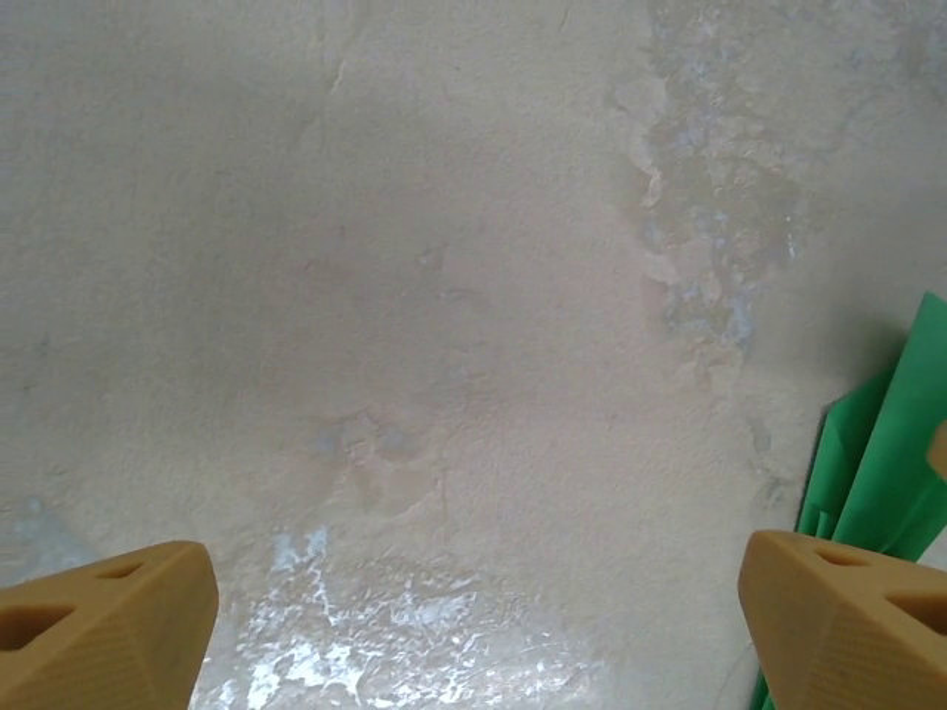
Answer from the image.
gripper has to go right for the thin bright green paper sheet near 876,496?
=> yes
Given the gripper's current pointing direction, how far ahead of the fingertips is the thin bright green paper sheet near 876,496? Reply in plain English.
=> For the fingertips to be even with the thin bright green paper sheet near 876,496, the arm must advance 10.6 cm.
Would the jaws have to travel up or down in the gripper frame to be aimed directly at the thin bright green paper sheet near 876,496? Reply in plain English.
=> For pointing at the thin bright green paper sheet near 876,496, the required vertical shift in gripper coordinates is down.
